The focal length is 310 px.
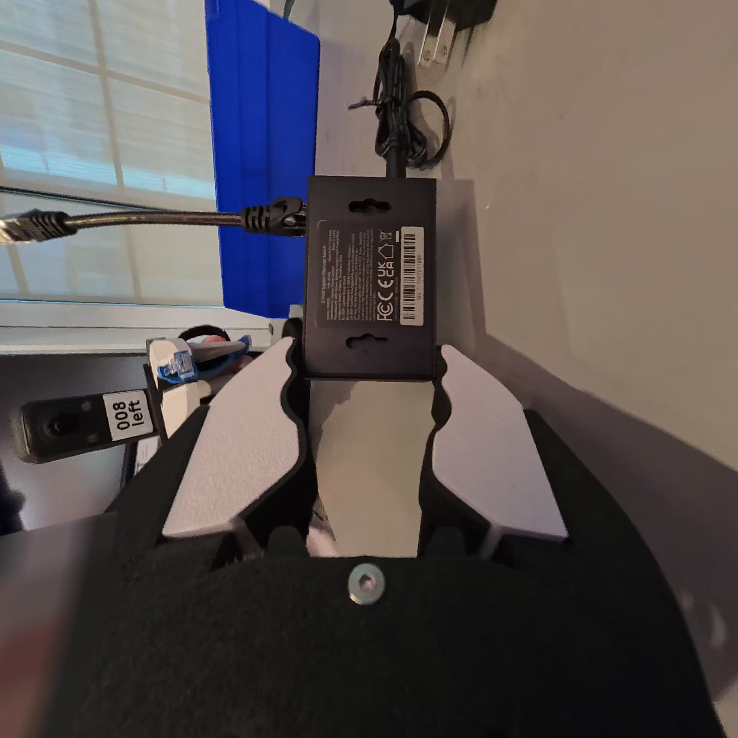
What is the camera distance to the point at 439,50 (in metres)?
0.136

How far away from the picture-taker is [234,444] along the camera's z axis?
77 mm

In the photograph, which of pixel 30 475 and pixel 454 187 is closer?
pixel 454 187

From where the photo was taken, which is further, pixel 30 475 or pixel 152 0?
pixel 152 0

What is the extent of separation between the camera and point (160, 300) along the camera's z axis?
261.0cm

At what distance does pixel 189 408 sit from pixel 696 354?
0.209 metres

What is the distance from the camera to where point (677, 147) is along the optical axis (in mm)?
77

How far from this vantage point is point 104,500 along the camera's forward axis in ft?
4.779

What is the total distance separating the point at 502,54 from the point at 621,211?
0.086 m

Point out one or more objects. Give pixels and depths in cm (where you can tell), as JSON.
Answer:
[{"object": "black switch", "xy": [369, 275], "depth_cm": 12.3}, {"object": "black cord", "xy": [160, 218]}]

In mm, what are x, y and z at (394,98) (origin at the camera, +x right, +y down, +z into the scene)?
(13, -134, 154)

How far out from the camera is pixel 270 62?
293mm

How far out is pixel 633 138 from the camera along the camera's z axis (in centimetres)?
8.4

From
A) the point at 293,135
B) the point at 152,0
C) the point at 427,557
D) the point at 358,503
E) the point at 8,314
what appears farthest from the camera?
the point at 8,314

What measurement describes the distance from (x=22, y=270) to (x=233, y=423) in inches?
129.83

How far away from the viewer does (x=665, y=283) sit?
80 mm

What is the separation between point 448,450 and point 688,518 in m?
0.063

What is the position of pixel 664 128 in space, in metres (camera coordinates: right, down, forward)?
(0.075, -0.061, 0.079)
